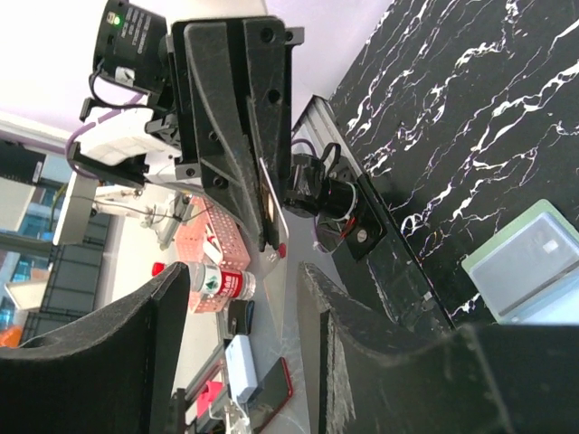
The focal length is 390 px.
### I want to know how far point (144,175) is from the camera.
55.0cm.

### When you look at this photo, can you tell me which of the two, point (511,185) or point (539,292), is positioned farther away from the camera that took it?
Point (511,185).

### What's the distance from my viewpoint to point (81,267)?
250.1cm.

